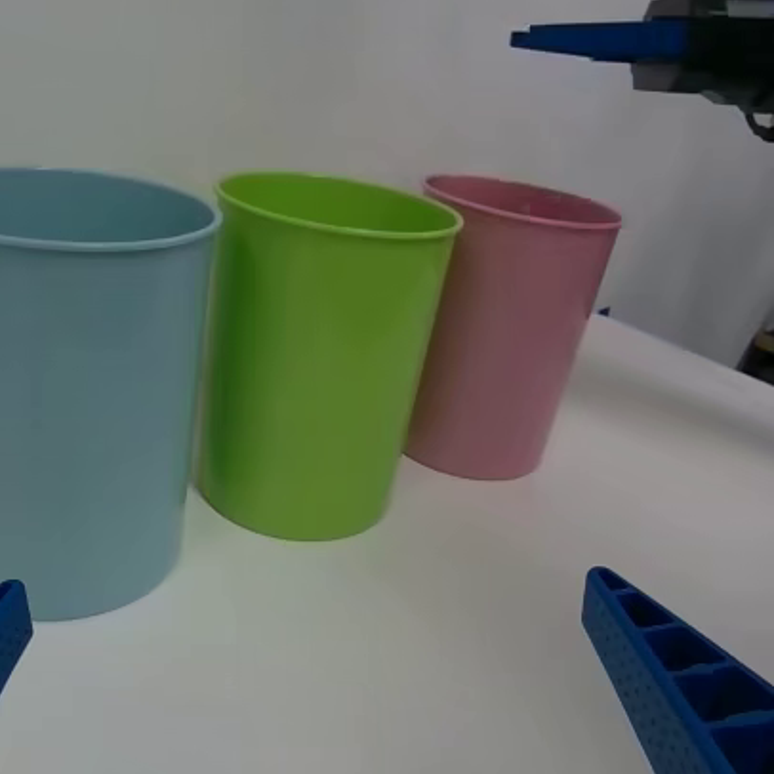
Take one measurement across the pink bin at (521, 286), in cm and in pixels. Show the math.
Physical span: about 25.5 cm
Edge pixels: (504, 478), (523, 185)
Span in pixels = sqrt((523 - 504)^2 + (478 - 185)^2) = 294 px
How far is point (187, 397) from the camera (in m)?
0.404
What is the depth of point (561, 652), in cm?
43.1
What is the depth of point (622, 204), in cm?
101.8
